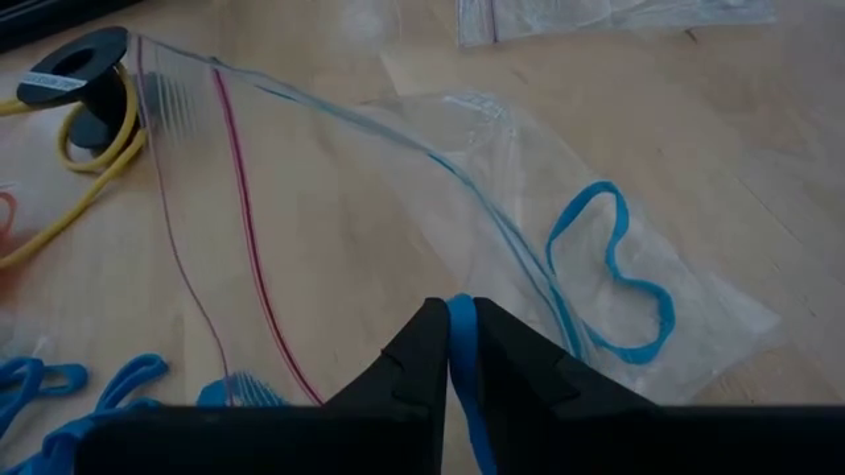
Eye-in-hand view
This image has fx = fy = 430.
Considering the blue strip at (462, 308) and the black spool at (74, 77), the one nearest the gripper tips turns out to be the blue strip.
